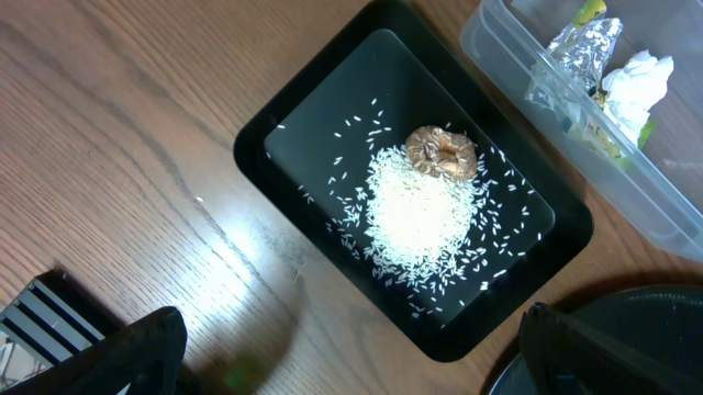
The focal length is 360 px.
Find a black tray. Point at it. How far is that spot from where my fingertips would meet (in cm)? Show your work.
Where the fingertips would meet: pixel (350, 324), depth: about 9.5 cm
Black tray: pixel (387, 66), depth: about 31.6 cm
Ahead = object depth - fingertip depth = 31.6 - 9.5 = 22.1 cm
Right of the fingertips: about 3.0 cm
Down from the fingertips: about -15.1 cm
Straight-line distance = sqrt(ahead^2 + right^2 + down^2) = sqrt(22.1^2 + 3.0^2 + (-15.1)^2) = 26.9 cm
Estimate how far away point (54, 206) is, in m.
0.328
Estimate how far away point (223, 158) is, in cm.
32.6
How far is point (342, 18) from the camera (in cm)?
31.4
